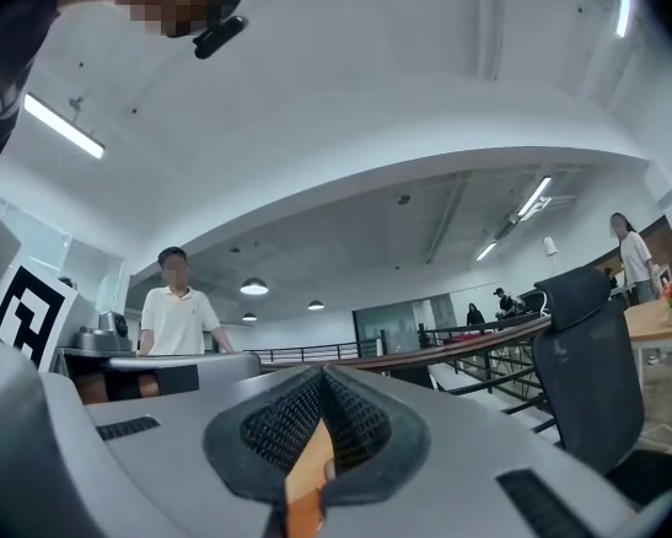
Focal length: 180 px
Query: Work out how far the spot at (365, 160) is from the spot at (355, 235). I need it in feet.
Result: 9.4
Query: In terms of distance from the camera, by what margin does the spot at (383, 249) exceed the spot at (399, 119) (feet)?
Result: 11.5
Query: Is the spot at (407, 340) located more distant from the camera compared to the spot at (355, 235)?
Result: Yes.
